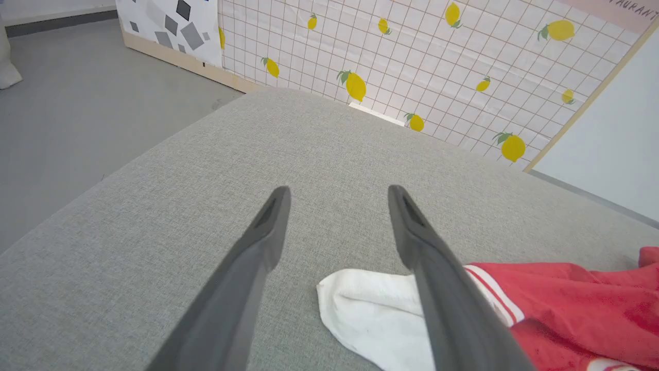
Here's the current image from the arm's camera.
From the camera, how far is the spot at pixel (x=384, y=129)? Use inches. Around 15.8 in.
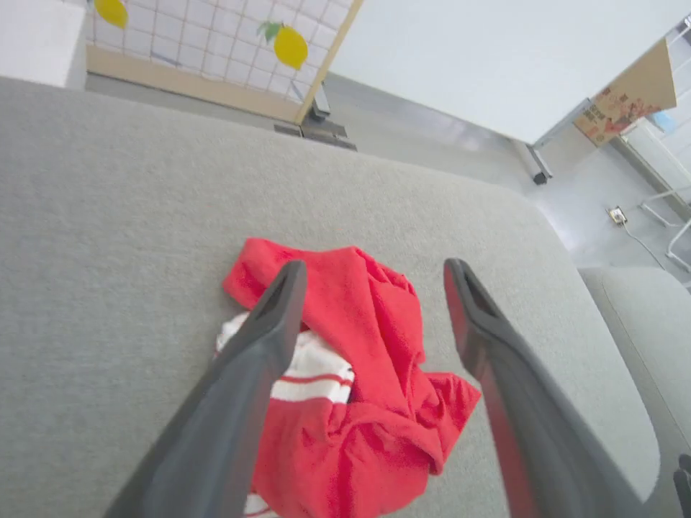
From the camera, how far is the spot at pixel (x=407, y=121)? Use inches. Around 50.1 in.
